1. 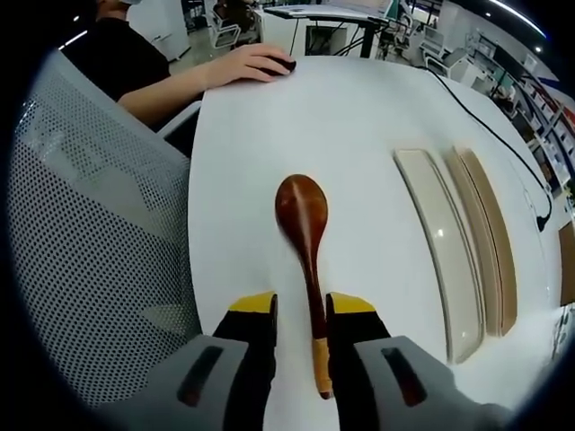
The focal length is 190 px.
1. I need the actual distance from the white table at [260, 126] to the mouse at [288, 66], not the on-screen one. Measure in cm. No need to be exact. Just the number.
16
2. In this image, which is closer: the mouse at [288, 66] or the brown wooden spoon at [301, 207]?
brown wooden spoon
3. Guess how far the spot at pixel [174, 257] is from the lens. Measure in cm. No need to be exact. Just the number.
15
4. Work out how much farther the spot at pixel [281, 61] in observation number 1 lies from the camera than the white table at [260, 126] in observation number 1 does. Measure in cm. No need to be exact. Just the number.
5
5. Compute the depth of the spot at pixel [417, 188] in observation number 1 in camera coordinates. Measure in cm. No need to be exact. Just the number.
16
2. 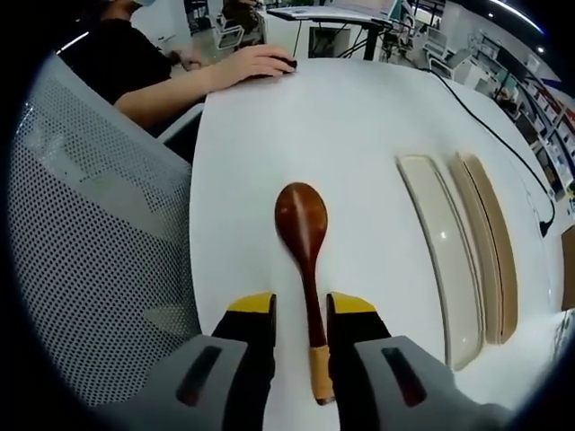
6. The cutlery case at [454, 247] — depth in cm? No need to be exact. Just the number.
14
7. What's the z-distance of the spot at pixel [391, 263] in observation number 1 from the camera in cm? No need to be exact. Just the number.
13
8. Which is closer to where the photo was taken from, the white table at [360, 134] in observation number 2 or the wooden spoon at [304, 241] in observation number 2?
wooden spoon
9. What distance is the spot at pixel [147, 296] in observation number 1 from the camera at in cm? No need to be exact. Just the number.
10
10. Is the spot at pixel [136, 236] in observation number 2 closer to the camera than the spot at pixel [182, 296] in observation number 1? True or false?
true
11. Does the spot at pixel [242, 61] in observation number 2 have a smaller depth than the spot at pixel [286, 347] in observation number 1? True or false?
false
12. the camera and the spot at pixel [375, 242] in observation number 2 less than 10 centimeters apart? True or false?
false
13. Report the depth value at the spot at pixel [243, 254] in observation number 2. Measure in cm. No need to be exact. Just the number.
14
